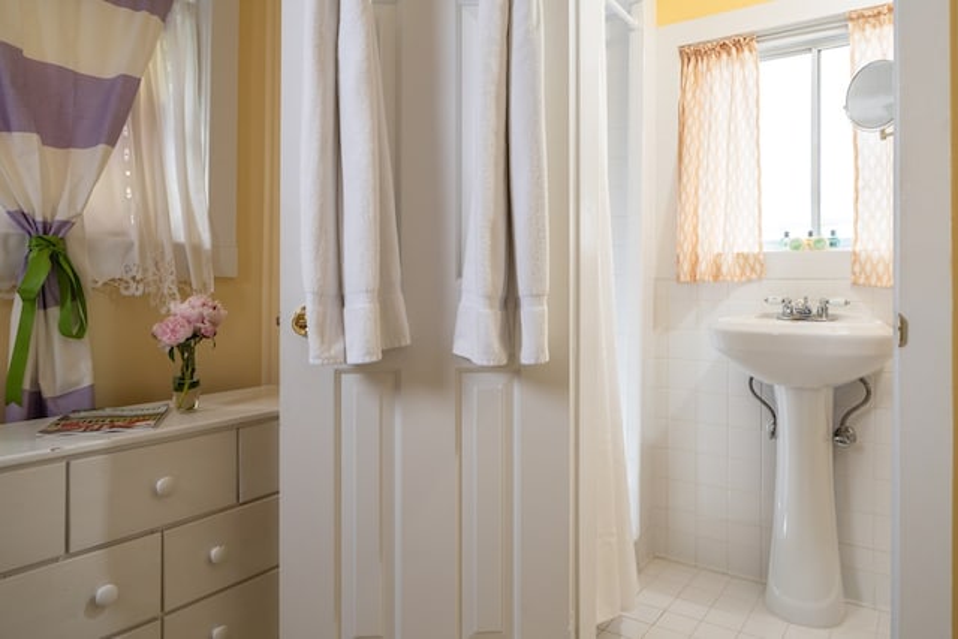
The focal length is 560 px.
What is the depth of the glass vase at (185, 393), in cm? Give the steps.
Opposite edges: (181, 377), (181, 412)
True size ≈ 9.3 cm
Size in the image = 412 − 377 = 35 px
Distance from the camera = focal length × true size ÷ size in the image = 560 × 9.3 ÷ 35 = 148.8 cm
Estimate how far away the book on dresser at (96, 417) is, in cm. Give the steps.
Opposite edges: (43, 427), (166, 415)
True size ≈ 29.8 cm
Size in the image = √((166 − 43)² + (427 − 415)²) = 124 px
Distance from the camera = focal length × true size ÷ size in the image = 560 × 29.8 ÷ 124 = 134.6 cm
